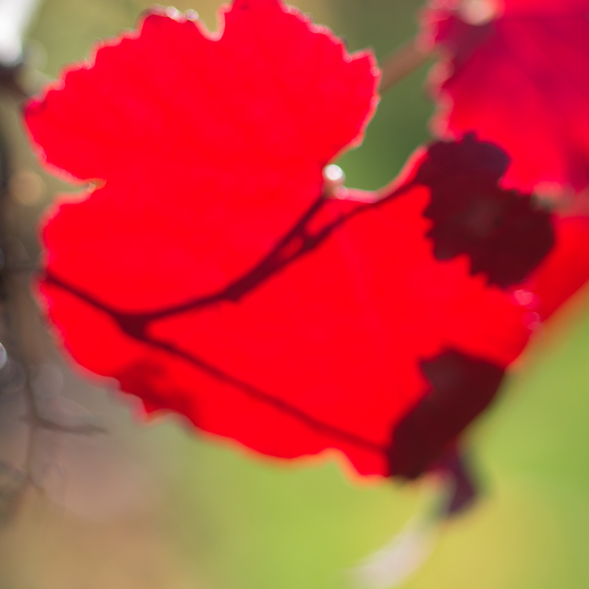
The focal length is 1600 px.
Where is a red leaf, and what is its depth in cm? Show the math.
Location: (283, 248)
Edge pixels: (32, 109), (505, 365)
Size in pixels = √((505 − 32)² + (365 − 109)²) = 538 px
Real size ≈ 7.5 cm
Depth = focal length × real size ÷ size in pixels = 1600 × 7.5 ÷ 538 = 22.3 cm
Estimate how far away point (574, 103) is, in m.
0.29
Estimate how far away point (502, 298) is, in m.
0.23
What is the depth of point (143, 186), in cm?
21.9
